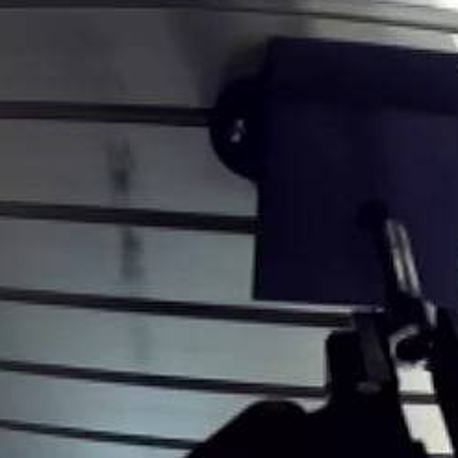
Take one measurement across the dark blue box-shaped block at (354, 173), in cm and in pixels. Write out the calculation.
Physical size ≈ 9.5 cm
Opposite edges: (346, 304), (362, 45)
Apparent size = √((362 - 346)² + (304 - 45)²) = 259 px
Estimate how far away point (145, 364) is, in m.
0.363
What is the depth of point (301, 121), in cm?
20.9
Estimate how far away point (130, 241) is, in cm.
32.0
